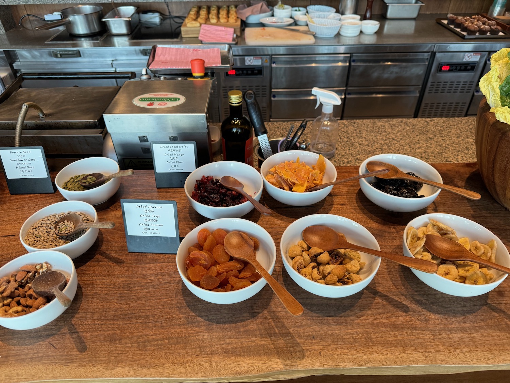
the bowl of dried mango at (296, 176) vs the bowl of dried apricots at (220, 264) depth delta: 124 mm.
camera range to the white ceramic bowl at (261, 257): 735 mm.
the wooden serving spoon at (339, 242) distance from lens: 719 mm.
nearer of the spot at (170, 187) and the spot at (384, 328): The spot at (384, 328).
